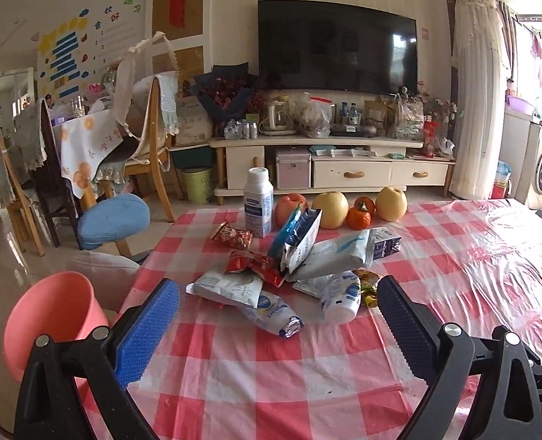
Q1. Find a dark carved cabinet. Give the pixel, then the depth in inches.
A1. No dark carved cabinet in view, so I can't say.

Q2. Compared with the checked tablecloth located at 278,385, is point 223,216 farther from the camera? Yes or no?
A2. yes

